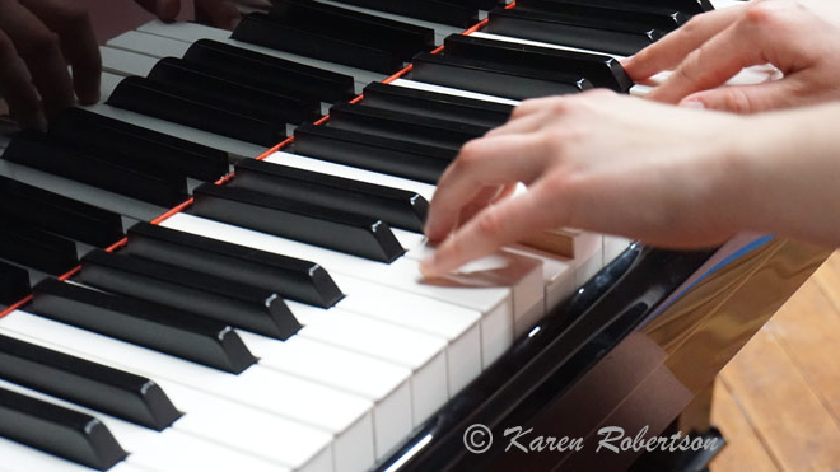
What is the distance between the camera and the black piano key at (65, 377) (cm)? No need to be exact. 66 cm
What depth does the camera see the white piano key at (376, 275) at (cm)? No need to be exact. 70 cm
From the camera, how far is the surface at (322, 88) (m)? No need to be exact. 0.81 m
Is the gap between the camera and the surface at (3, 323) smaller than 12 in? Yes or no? No
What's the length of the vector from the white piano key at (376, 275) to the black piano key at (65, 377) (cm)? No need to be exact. 12 cm
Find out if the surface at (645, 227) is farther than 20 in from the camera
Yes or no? Yes
